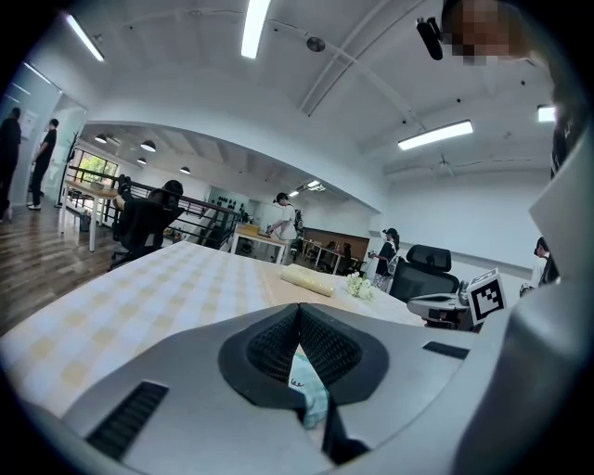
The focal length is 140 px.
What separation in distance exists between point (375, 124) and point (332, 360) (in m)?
3.59

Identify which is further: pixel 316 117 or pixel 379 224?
pixel 379 224

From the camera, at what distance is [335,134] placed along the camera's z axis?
2.77 metres

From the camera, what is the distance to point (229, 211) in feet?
7.83

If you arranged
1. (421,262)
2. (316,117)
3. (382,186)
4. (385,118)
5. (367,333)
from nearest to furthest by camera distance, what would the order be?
(367,333), (421,262), (385,118), (316,117), (382,186)

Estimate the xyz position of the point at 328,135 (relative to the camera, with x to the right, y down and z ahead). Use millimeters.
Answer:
(713, -2262, 2717)

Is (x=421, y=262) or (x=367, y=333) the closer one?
(x=367, y=333)

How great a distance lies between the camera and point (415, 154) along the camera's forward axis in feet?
7.55

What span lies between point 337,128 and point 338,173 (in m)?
1.11

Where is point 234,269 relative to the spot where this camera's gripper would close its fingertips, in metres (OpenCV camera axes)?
(-0.248, 0.075, 0.400)

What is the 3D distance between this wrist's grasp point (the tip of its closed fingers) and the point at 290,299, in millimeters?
341

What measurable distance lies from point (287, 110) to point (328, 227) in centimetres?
393.1

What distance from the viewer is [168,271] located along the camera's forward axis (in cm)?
30.7

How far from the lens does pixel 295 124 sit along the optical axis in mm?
2443

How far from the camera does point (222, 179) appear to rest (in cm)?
444.2

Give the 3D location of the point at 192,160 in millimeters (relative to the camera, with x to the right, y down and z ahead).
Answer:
(-3675, -2682, 3952)

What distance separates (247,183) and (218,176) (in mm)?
1059

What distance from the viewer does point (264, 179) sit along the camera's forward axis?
494.4cm

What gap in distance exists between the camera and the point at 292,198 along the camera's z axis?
5332 mm

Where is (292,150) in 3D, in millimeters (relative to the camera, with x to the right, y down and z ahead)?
(-69, -1692, 2514)

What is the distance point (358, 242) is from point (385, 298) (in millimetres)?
3723

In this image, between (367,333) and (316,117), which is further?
(316,117)

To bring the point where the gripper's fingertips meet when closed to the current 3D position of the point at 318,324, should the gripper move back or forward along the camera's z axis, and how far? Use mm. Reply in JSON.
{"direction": "back", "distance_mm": 28}

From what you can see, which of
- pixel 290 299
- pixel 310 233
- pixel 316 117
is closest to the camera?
pixel 290 299

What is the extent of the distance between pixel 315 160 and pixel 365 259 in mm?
2922

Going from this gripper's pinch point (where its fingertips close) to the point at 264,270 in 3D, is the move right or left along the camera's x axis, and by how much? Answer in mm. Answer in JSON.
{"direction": "left", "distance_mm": 154}

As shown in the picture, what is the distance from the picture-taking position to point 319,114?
2.45 metres
